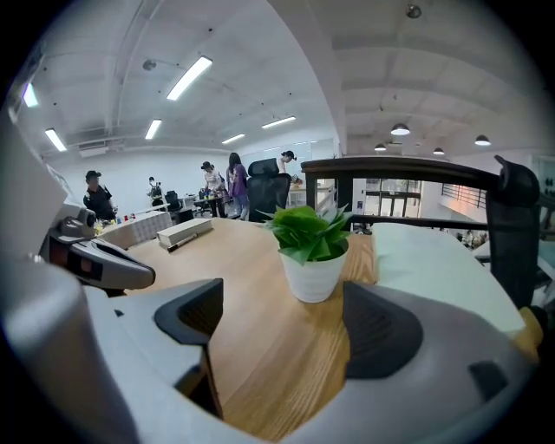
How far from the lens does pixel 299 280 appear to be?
0.571 ft

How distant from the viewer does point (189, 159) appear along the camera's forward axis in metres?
4.748

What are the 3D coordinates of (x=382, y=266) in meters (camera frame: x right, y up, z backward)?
(0.159, -0.077, -0.170)

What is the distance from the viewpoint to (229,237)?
19.08 inches

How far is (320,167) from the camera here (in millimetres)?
492

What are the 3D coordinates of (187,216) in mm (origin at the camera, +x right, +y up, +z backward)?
(-2638, 51, -3142)

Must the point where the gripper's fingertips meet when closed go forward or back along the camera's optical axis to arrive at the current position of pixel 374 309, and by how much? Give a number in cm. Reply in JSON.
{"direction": "back", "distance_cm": 5.8}

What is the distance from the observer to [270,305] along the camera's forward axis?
0.192 metres

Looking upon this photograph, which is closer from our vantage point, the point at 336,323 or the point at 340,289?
the point at 336,323

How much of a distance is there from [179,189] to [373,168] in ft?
21.012

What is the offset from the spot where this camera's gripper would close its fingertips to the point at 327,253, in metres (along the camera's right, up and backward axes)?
(0.056, 0.014, -0.031)

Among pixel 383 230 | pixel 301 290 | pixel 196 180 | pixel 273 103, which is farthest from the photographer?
pixel 196 180

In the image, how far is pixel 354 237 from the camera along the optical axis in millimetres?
395

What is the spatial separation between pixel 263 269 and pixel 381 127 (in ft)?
19.940

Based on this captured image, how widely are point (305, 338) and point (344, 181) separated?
1.667ft

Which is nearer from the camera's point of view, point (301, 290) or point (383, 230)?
point (301, 290)

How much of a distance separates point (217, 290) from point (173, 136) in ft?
22.077

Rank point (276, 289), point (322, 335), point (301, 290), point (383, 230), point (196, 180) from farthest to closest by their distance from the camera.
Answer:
1. point (196, 180)
2. point (383, 230)
3. point (276, 289)
4. point (301, 290)
5. point (322, 335)

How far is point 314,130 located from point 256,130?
2.528 metres

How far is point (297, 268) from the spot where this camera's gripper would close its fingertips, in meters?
0.064

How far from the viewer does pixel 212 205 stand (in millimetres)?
3168

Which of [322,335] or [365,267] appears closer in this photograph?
[322,335]

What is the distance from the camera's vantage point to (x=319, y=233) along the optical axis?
0.502 feet

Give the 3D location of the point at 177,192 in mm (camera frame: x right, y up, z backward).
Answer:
(-4443, 1065, -4553)

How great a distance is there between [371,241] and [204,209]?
5.464 metres

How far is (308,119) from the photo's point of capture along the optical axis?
4123mm

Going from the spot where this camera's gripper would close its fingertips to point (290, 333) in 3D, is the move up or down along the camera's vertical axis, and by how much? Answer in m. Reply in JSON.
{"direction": "down", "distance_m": 0.104}
